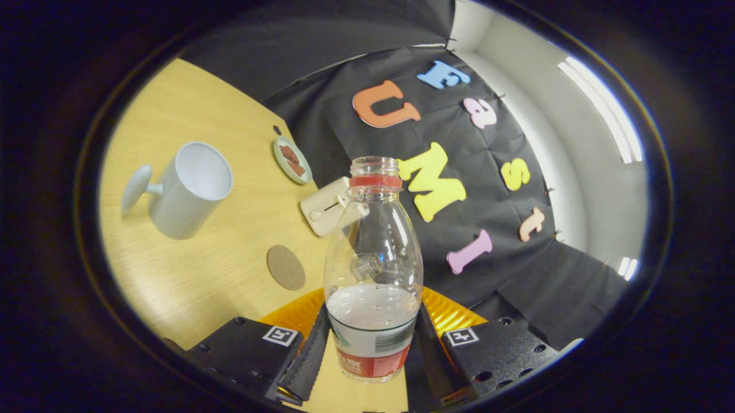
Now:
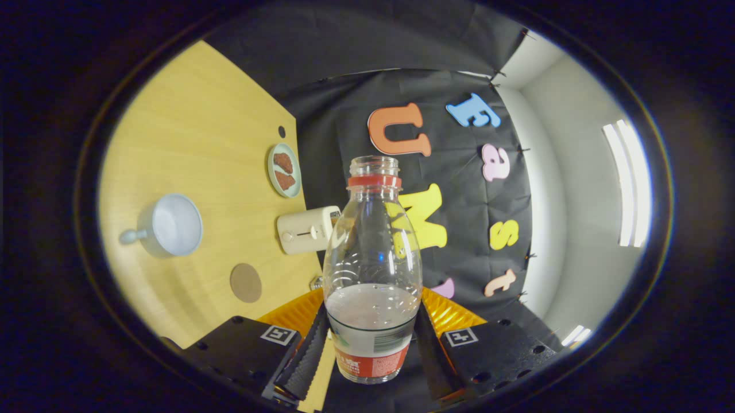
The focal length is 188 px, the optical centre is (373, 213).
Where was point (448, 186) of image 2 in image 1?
[447, 141]
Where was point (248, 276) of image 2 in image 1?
[286, 259]
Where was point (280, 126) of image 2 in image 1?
[274, 125]
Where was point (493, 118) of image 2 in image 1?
[462, 76]
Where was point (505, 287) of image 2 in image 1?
[538, 227]
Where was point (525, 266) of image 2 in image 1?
[548, 201]
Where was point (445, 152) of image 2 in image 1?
[432, 113]
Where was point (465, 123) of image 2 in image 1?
[439, 85]
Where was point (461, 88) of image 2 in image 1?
[424, 58]
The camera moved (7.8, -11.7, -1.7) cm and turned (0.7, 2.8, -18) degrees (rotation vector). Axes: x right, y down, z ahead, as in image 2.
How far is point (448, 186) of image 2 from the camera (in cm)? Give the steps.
In image 1: (447, 141)
Lens distortion: too large to triangulate
Depth by eye ≈ 90.7 cm
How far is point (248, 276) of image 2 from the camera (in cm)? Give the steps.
In image 1: (286, 259)
Lens distortion: too large to triangulate
Depth by eye ≈ 31.8 cm
